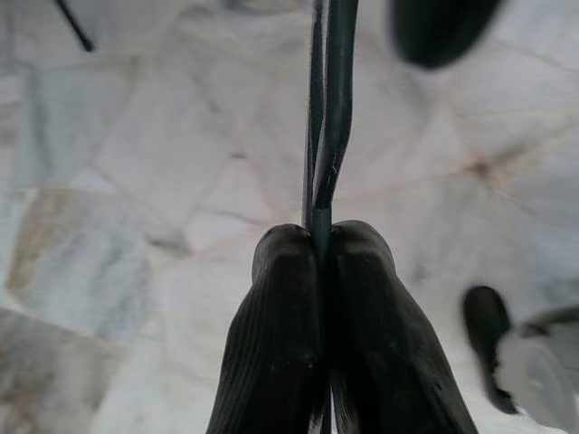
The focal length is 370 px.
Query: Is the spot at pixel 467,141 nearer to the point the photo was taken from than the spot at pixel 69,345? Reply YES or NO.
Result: YES.
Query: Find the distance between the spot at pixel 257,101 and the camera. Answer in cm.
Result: Roughly 78.8 centimeters.
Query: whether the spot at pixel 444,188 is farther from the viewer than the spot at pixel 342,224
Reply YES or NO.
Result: YES.
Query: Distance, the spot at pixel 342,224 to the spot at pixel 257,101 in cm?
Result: Roughly 75.2 centimeters.
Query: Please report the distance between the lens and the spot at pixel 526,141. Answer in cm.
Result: Roughly 60.9 centimeters.
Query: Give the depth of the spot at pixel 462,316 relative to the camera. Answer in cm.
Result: Roughly 59.2 centimeters.
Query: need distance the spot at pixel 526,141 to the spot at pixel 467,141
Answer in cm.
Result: Roughly 9.3 centimeters.
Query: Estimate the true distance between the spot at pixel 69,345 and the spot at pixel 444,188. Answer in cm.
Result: Roughly 86.4 centimeters.
